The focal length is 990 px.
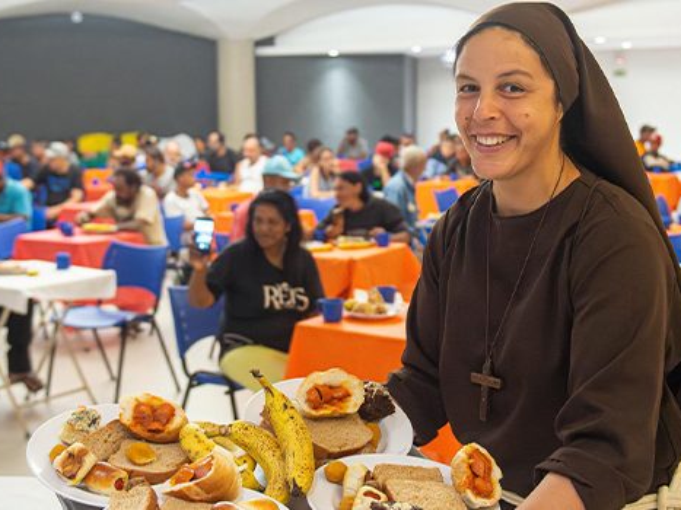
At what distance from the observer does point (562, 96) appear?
1.34 meters

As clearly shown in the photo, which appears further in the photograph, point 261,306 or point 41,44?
point 41,44

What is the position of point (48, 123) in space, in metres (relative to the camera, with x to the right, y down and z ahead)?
(-5.30, -2.40, 17.81)

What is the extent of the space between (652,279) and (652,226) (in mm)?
99

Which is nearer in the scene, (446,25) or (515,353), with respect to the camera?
(515,353)

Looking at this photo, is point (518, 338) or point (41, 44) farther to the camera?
point (41, 44)

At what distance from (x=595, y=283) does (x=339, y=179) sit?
17.5ft

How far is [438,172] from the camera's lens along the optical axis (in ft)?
42.1

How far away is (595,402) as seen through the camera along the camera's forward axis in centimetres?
124

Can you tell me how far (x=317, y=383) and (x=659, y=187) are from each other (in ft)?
33.4

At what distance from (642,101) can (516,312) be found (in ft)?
64.8

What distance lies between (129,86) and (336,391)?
724 inches

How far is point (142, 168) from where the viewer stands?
12840 millimetres

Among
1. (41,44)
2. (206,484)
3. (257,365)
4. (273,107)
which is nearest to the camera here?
(206,484)

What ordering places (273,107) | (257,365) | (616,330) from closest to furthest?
(616,330) → (257,365) → (273,107)

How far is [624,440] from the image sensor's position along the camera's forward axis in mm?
1231

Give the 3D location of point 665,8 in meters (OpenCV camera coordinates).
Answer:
(5.14, -3.91, 15.80)

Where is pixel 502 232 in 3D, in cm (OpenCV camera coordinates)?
(24, -3, 147)

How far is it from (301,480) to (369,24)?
758 inches

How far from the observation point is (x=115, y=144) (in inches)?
647

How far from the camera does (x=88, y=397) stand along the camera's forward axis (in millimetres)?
5451

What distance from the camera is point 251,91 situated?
20172mm

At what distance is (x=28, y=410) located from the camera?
5279 mm
